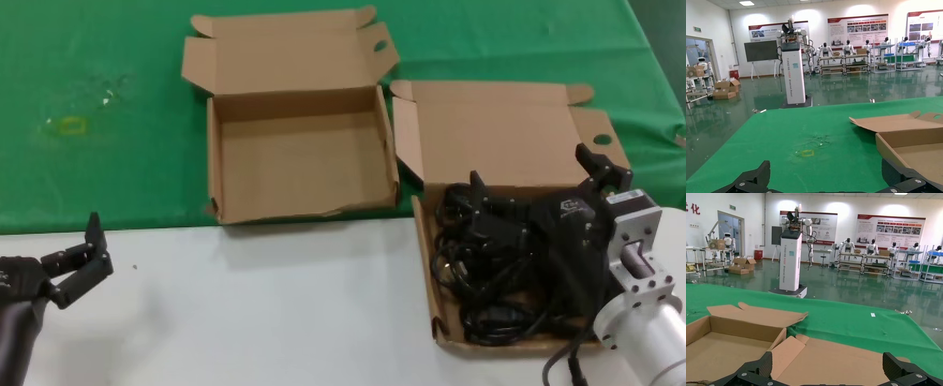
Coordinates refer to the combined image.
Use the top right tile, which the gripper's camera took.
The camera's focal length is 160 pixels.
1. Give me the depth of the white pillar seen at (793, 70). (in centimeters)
275 cm
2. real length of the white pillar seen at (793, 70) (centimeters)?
109 cm
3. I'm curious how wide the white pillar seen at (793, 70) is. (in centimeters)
33 cm
